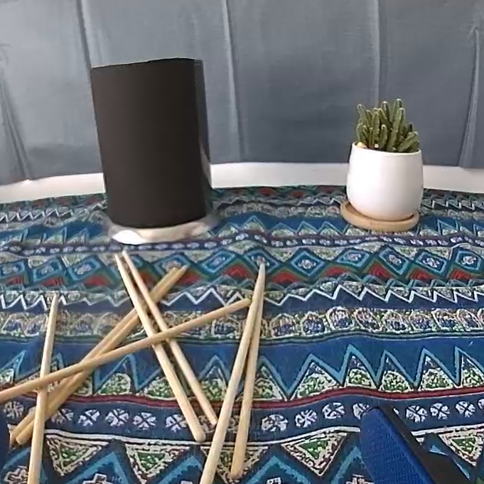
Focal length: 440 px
Would you advise leaving a bigger empty area for the cactus than for the black cylindrical holder at (150, 107) on a desk? -> No.
To look directly at the white pot at (383, 184), should a person facing the camera head-on turn right or left? -> Left.
Is a rightward sweep from the image centre the one that risks meeting the white pot at (383, 184)? -> Yes.
If the cactus had to be moved to sit on the centre marker, should it go right or left? -> Left.
